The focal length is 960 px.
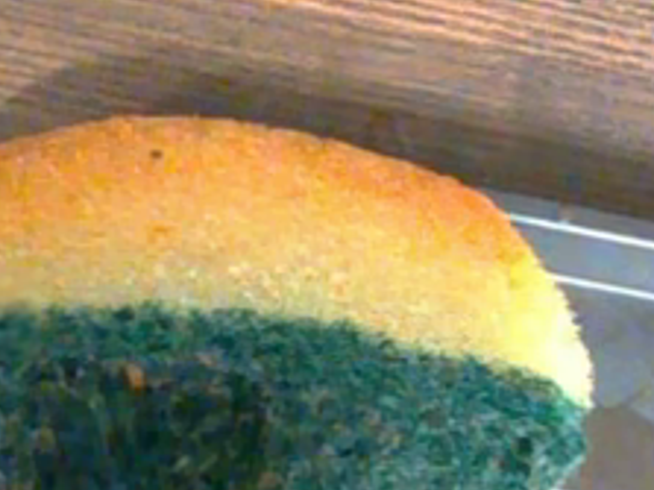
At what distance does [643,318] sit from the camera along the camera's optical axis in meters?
0.23

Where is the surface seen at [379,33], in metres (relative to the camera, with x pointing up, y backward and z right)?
(0.044, -0.209, 0.010)

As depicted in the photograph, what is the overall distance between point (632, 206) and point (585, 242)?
0.01 m

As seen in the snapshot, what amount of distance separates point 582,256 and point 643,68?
4.1 centimetres

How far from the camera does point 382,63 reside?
0.688 ft

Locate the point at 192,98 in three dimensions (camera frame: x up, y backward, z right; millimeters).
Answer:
(31, -202, -29)

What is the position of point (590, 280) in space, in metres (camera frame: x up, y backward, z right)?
(-0.008, -0.223, 0.056)

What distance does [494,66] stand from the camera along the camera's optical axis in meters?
0.21

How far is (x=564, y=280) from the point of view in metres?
0.22

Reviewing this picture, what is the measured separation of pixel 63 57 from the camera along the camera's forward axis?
19.6 cm

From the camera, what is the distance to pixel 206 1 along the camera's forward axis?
0.20 meters

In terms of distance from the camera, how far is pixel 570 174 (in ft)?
0.72

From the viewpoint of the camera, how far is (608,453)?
22.8cm

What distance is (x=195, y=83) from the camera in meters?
0.20
